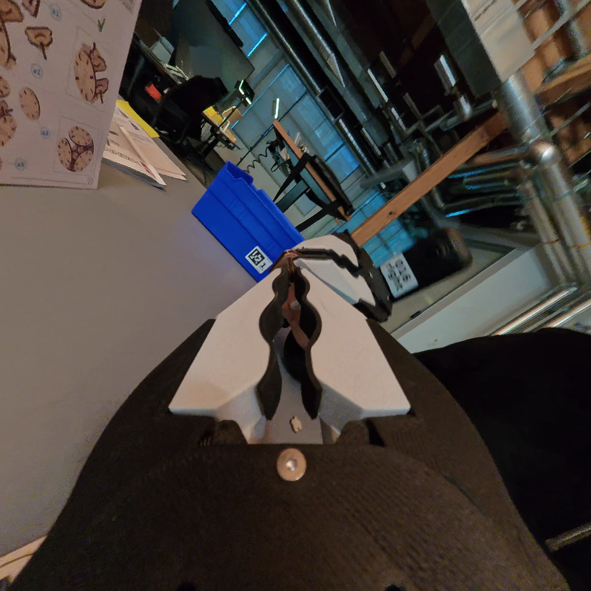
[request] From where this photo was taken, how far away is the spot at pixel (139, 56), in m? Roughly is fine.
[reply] 1.6
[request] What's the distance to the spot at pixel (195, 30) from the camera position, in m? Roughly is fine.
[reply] 4.6
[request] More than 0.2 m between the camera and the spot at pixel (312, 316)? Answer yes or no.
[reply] no
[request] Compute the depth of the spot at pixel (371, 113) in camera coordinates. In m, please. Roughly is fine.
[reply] 4.5
